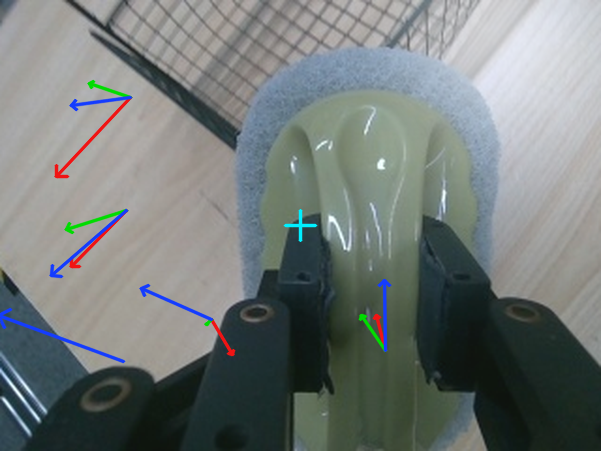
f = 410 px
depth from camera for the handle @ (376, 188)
about 87 mm

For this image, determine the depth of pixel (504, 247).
about 221 mm

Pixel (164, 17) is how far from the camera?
about 314 mm

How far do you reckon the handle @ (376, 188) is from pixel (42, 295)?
about 322 mm

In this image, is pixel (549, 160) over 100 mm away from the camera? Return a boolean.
true

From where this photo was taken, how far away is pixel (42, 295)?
about 321 mm

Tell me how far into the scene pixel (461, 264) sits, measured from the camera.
about 77 mm

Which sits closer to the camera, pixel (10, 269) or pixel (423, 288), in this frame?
pixel (423, 288)

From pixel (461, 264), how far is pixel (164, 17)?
about 318 mm

